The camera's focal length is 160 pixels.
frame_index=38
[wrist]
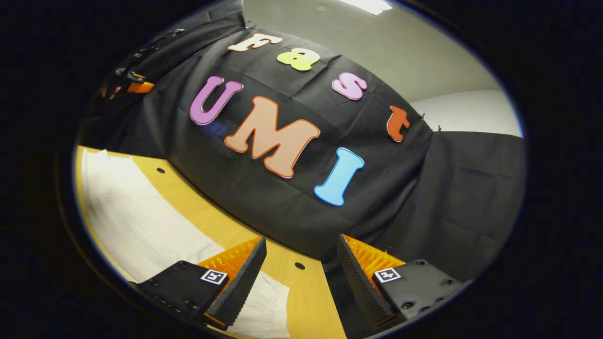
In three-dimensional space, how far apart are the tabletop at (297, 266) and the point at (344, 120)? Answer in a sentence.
The actual distance between the tabletop at (297, 266) and the point at (344, 120) is close to 32.4in.
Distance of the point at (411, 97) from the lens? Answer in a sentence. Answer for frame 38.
The point at (411, 97) has a depth from the camera of 67.2in.
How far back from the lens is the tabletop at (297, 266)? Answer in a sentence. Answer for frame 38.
Along the camera's viewing axis, the tabletop at (297, 266) is 23.4in out.
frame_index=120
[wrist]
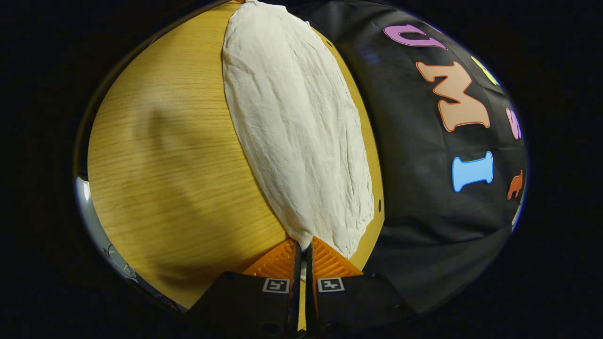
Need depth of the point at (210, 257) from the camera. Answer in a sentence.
The point at (210, 257) appears at a camera distance of 2.8in.
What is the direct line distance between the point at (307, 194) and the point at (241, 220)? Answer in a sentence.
The Euclidean distance from the point at (307, 194) to the point at (241, 220) measures 2.5in.
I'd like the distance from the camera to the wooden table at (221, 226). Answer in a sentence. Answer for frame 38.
In camera coordinates, the wooden table at (221, 226) has a depth of 22.1in.
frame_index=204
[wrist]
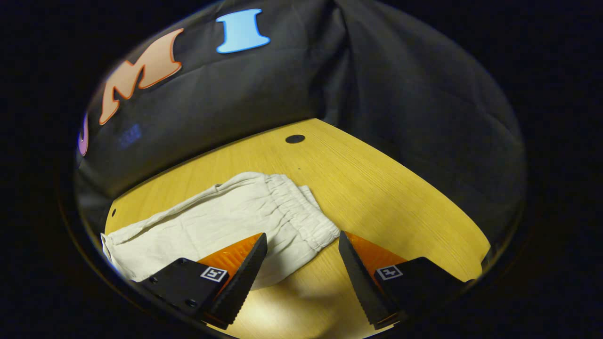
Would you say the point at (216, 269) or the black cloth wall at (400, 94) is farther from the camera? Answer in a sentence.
Between the point at (216, 269) and the black cloth wall at (400, 94), the one lying at greater depth is the black cloth wall at (400, 94).
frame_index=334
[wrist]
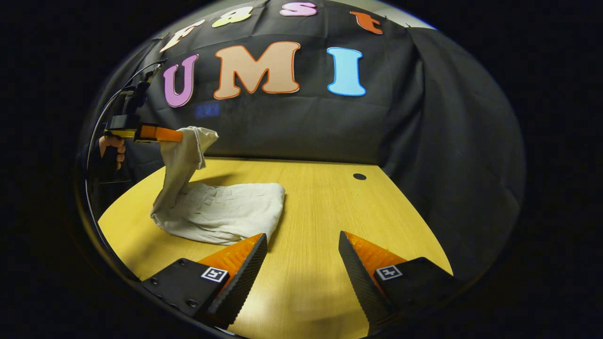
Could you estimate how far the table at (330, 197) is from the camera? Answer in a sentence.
The estimated depth of the table at (330, 197) from the camera is 17.4in.
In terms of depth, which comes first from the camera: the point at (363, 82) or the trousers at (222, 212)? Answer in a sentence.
Of the point at (363, 82) and the trousers at (222, 212), the lower depth value goes to the trousers at (222, 212).
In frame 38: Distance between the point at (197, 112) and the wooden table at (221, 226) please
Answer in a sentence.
The estimated distance from the wooden table at (221, 226) to the point at (197, 112) is 24.4in.
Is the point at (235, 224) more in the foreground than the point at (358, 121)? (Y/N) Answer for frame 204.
Y
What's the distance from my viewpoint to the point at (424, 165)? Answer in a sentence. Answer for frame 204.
The point at (424, 165) lies at roughly 15.7in from the camera.
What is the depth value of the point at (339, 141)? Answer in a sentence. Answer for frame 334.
From the lens, the point at (339, 141) is about 24.7in away.
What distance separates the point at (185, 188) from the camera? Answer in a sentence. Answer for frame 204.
The point at (185, 188) appears at a camera distance of 11.2in.
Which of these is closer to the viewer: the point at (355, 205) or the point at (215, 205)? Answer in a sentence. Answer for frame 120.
In the comparison between the point at (355, 205) and the point at (215, 205), the closer to the camera is the point at (215, 205).
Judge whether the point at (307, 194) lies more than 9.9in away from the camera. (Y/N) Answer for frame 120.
N
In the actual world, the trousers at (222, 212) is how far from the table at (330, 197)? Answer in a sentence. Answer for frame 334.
The distance of the trousers at (222, 212) from the table at (330, 197) is about 12.0in.
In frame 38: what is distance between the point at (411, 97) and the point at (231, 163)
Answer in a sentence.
Between the point at (411, 97) and the point at (231, 163), the distance is 108.6in.
